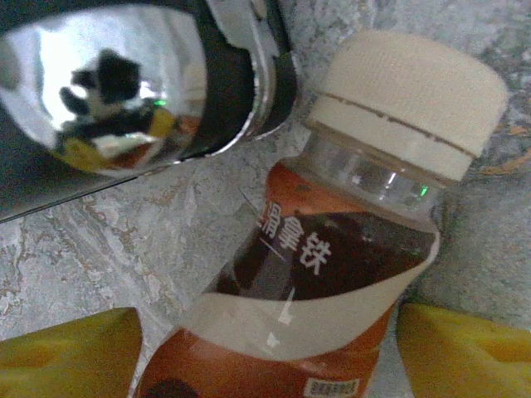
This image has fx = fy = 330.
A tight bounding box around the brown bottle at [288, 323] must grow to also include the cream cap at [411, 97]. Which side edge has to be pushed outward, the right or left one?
right
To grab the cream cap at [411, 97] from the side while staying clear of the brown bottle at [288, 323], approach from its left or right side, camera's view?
right
